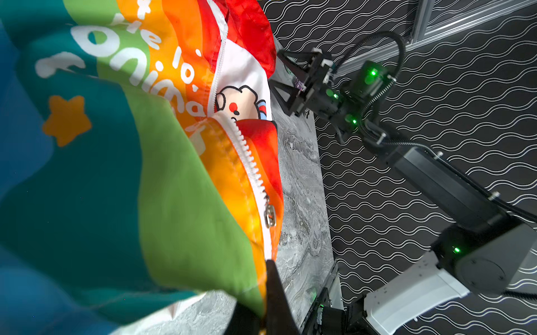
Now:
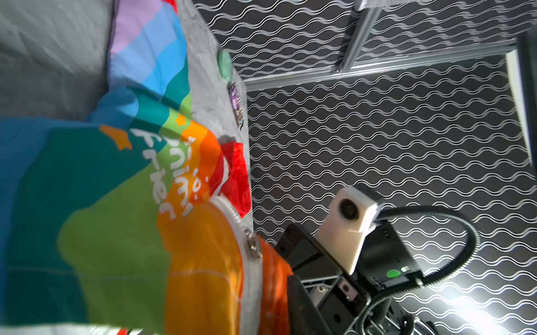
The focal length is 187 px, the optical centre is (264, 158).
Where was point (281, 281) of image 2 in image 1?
moved
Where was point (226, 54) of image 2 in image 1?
hidden
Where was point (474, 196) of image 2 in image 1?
out of view
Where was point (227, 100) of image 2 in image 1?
hidden
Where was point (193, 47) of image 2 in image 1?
hidden
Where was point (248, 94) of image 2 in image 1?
hidden
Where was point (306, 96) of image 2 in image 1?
hidden
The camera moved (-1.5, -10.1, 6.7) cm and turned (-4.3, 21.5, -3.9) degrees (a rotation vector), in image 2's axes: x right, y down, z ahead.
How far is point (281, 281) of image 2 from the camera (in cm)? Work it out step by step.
Match in image 1: it moved, so can't triangulate
Depth ≈ 7.9 cm
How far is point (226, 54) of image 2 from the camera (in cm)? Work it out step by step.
Match in image 1: hidden, so can't triangulate
Depth ≈ 50.3 cm
